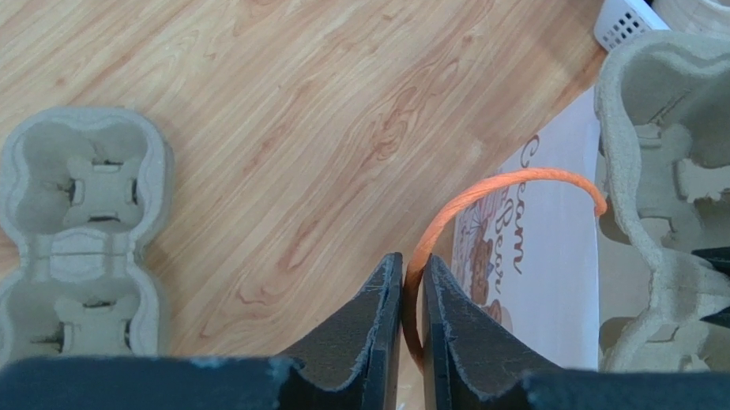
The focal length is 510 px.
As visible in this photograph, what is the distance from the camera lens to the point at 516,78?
1.668 ft

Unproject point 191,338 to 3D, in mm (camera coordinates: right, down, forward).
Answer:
(-136, 106, 420)

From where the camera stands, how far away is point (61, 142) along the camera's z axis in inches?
15.64

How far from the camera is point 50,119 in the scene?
0.38m

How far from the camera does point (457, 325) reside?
0.293 feet

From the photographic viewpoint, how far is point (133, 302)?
0.39 metres

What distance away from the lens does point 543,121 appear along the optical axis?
0.50m

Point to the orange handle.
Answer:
[494,184]

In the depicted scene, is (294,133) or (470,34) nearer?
(294,133)

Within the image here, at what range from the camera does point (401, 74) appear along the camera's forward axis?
494 millimetres

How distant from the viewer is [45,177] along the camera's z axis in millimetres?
393

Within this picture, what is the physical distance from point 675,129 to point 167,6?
0.43 meters

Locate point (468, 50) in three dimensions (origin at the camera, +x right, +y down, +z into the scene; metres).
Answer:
(0.105, -0.155, 0.509)

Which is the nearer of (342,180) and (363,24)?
(342,180)

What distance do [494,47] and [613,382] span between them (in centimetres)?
52.6

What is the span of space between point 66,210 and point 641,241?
0.40 metres

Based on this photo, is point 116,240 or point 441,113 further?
point 441,113

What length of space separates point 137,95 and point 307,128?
146 mm
